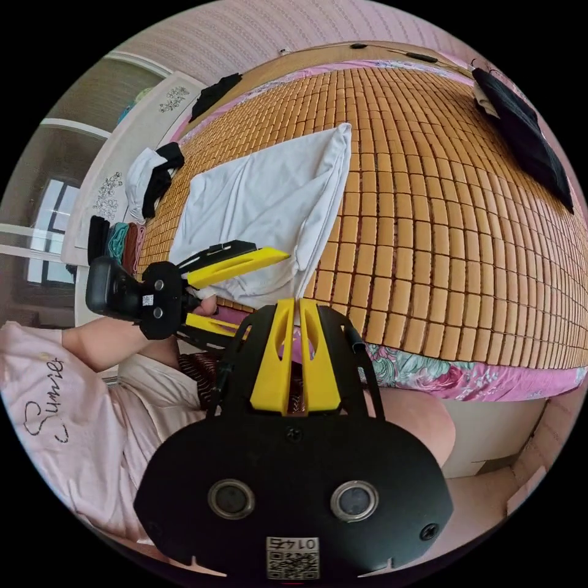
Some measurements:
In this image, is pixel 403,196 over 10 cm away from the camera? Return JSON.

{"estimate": true}

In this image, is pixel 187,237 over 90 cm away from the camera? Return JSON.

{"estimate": false}

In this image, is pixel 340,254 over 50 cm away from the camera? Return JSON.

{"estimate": false}

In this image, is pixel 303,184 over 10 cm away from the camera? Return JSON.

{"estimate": true}

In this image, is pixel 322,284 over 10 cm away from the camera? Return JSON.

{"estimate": true}

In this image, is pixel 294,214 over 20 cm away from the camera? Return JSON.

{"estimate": true}

